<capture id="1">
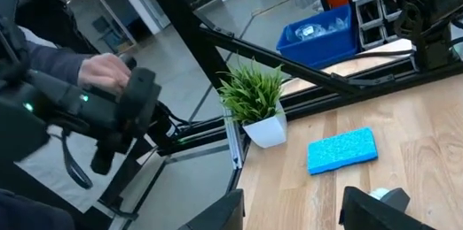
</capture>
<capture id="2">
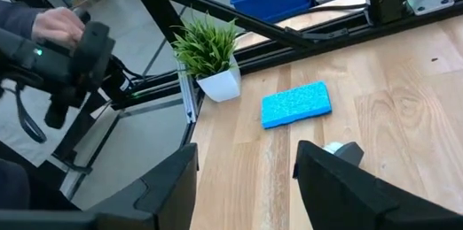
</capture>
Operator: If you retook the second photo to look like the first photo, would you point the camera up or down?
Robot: up
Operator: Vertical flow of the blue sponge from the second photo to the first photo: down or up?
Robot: down
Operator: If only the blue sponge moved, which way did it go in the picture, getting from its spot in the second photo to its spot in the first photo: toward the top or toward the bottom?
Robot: toward the bottom
